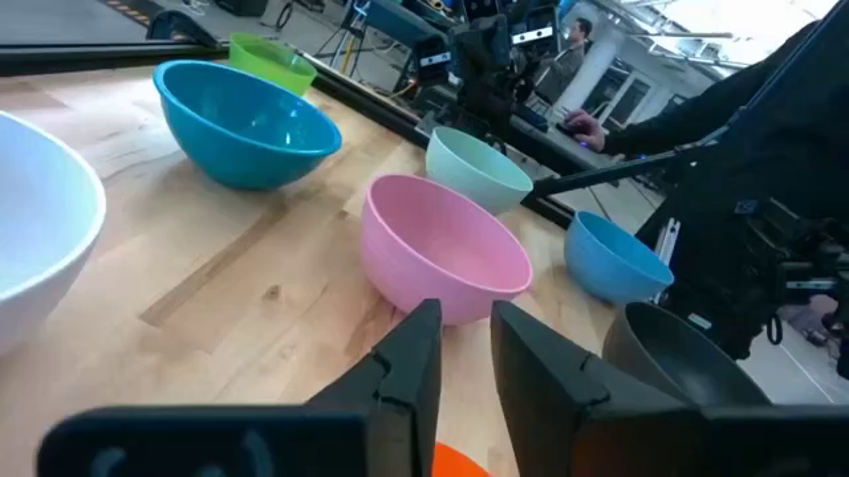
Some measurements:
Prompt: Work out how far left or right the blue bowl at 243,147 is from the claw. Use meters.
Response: left: 0.141 m

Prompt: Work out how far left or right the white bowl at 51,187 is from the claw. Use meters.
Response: left: 0.175 m

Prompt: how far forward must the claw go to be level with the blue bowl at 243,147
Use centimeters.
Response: 20.8 cm

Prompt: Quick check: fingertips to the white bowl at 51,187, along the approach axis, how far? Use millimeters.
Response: 85 mm

